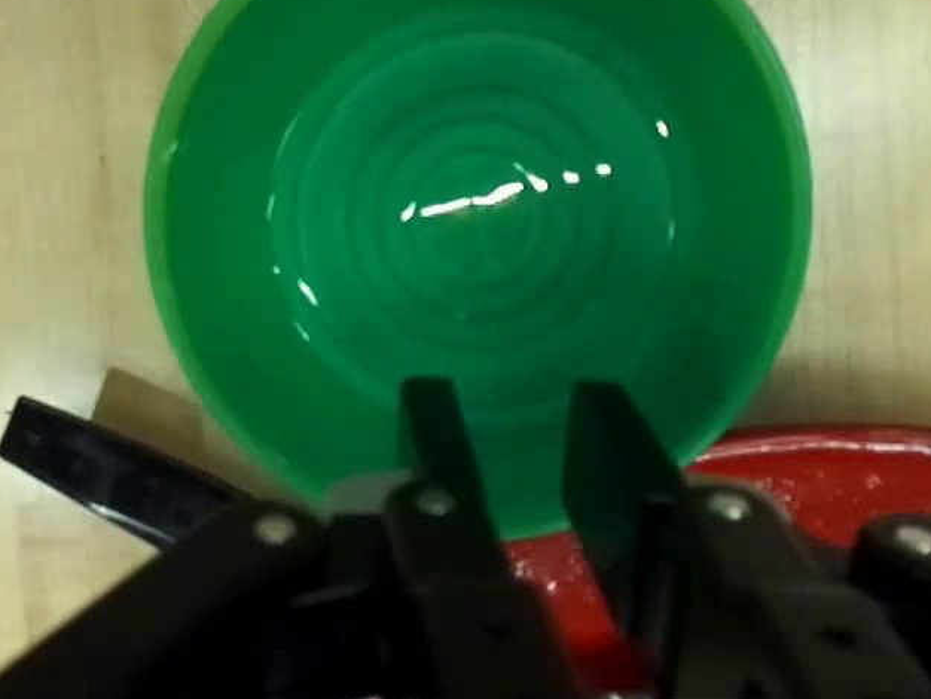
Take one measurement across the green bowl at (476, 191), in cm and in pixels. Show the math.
Actual span ≈ 12.2 cm
Edges: (155, 133), (804, 265)
Span in the image = √((804 − 155)² + (265 − 133)²) = 662 px
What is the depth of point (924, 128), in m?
0.229
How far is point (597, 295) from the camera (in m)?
0.232
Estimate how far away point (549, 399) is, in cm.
23.4
